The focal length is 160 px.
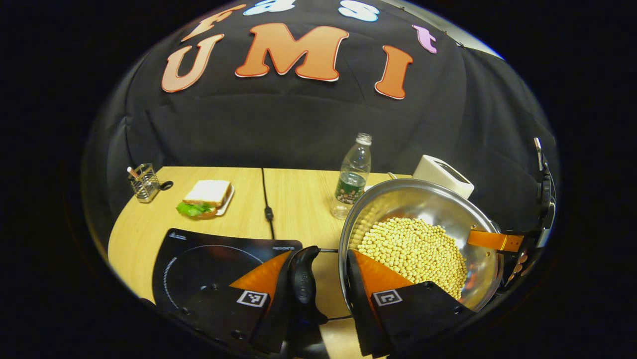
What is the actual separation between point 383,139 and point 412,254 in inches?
24.51

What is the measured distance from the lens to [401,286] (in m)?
0.066

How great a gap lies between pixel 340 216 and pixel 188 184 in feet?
1.614

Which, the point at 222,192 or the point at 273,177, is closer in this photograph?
the point at 222,192

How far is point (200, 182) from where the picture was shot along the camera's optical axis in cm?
37.1

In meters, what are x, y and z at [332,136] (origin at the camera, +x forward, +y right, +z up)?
(0.633, 0.060, 0.206)

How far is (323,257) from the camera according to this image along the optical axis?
0.881ft

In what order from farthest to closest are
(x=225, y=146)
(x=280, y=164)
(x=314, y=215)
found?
(x=280, y=164)
(x=225, y=146)
(x=314, y=215)

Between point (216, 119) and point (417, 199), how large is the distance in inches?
26.61

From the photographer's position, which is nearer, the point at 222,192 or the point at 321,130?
the point at 222,192

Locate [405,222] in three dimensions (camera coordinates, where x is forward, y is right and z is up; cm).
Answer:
(23.4, 14.8, -8.0)

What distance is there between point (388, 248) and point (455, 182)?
31.8 centimetres

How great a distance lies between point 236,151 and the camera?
58.5 centimetres

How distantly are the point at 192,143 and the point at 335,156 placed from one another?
64.1 cm

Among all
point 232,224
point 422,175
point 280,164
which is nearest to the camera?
point 232,224

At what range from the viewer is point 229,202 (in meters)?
0.374

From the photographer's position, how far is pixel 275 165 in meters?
0.669

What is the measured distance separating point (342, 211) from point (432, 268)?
25.5 cm

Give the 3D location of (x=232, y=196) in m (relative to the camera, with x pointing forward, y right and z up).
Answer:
(0.398, -0.241, -0.050)

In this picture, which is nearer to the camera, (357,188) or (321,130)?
(357,188)

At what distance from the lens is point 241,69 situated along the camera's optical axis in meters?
0.370

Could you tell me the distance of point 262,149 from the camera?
0.607m

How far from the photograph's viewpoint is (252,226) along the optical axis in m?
0.322
